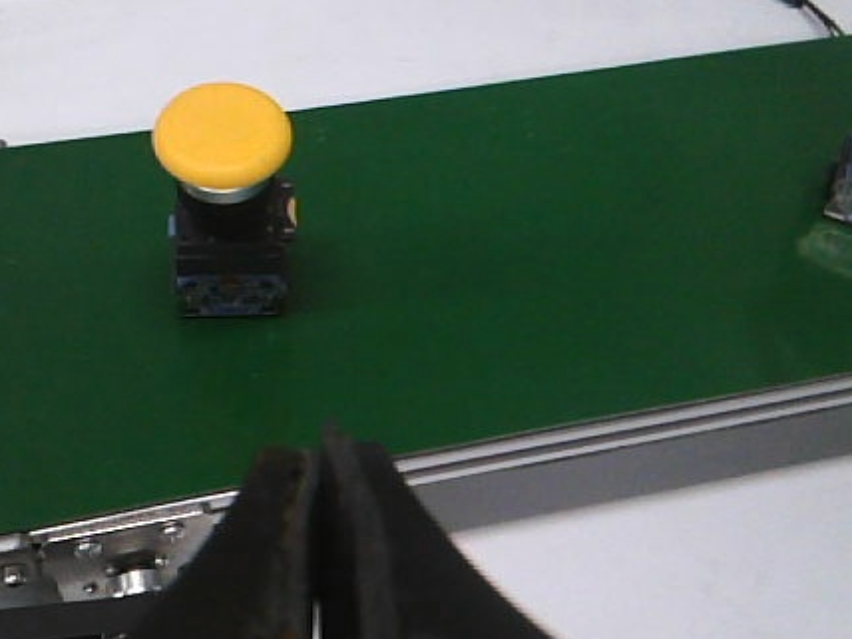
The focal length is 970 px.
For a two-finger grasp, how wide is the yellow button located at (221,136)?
Somewhere near 3.6 cm.
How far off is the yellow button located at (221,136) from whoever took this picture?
That's 25.8 cm.
